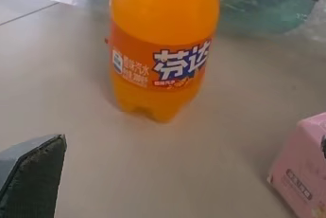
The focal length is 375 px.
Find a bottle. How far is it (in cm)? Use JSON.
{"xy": [165, 13], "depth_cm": 17.9}
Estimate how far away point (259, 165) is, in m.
0.204
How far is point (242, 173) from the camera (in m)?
0.199
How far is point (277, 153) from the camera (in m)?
0.211
